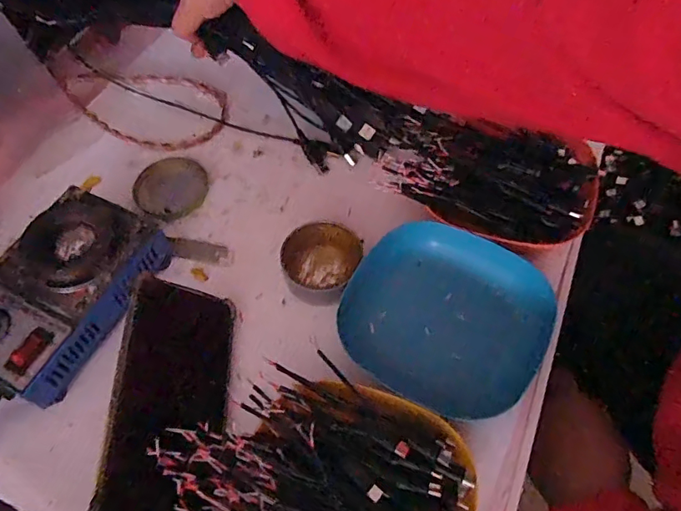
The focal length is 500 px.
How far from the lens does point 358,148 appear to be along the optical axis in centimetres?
46.8

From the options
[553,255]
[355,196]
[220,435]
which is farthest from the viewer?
[355,196]

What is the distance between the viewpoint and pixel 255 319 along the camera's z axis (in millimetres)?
377

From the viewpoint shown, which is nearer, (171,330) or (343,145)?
(171,330)

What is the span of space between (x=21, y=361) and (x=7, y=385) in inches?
0.66

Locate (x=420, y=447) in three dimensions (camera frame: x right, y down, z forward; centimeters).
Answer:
(4.8, 11.7, 30.6)

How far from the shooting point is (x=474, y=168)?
41.1 centimetres

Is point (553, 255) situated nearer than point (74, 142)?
Yes

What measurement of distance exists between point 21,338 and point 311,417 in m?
0.213

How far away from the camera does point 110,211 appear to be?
394 millimetres

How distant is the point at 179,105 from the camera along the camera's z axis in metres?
0.510

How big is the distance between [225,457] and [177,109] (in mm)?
354

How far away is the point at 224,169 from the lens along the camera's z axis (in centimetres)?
47.9

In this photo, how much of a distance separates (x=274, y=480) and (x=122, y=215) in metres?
0.236

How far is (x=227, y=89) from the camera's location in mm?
522

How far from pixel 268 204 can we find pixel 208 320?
0.140 meters

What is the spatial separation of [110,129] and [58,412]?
10.85 inches

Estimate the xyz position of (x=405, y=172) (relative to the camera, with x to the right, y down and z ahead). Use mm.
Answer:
(52, -68, 407)

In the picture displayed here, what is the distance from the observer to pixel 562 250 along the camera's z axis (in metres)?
0.391

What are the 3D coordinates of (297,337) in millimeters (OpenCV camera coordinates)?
(-31, 59, 356)

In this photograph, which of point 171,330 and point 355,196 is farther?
point 355,196

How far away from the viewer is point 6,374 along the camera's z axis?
0.329 metres

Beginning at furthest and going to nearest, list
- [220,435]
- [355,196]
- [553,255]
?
[355,196], [553,255], [220,435]
